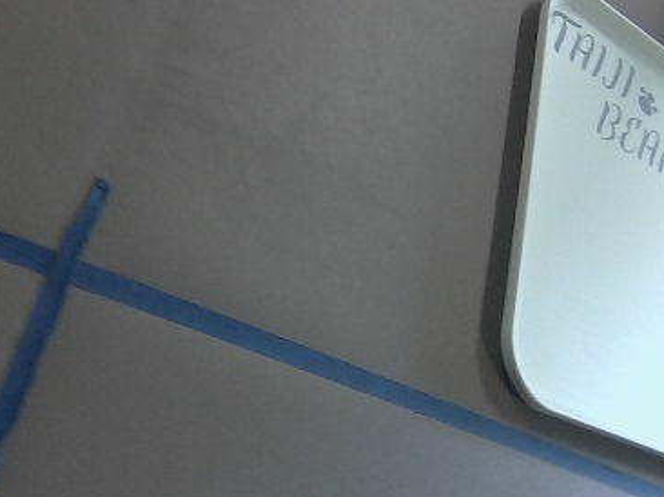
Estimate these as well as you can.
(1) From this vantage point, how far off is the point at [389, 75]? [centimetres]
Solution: 41.7 centimetres or so.
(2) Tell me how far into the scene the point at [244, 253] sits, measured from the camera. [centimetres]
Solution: Roughly 34.9 centimetres from the viewpoint.
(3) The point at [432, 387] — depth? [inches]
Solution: The camera is 15.3 inches from the point at [432, 387].
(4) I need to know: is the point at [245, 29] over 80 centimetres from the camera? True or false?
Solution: false
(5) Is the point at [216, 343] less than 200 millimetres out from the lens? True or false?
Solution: false
